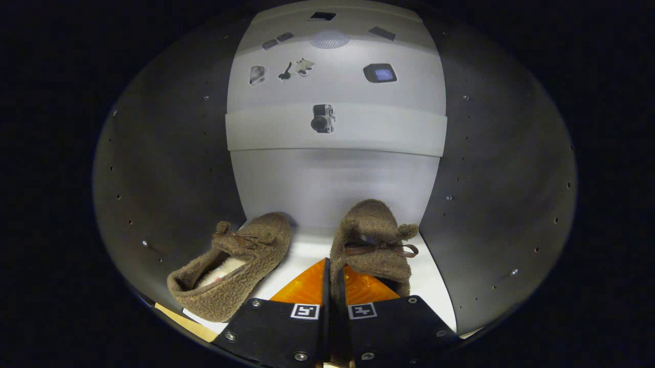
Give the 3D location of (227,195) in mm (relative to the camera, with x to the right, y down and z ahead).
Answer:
(-187, 10, 261)

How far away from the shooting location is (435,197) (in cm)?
24.1

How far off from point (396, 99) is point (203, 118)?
286 millimetres

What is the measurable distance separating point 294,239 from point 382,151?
0.213m

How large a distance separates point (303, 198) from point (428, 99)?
0.914 ft

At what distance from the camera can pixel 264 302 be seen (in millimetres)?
63

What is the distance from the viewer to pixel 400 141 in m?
0.225

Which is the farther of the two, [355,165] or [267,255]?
[355,165]

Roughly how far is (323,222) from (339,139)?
168 mm

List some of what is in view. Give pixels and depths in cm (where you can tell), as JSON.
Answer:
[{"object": "pale back panel", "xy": [333, 184], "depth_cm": 26.8}, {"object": "white band", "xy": [384, 133]}]

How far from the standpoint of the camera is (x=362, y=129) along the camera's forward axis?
0.224 m

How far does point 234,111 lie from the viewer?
21.8 cm

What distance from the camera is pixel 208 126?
186 millimetres

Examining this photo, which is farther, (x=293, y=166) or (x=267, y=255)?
(x=293, y=166)

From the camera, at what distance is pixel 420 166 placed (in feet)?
0.784

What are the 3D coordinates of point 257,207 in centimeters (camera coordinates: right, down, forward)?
(-14.5, 3.7, 30.2)

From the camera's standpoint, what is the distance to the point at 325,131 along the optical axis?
0.753 feet

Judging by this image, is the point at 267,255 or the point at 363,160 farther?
the point at 363,160
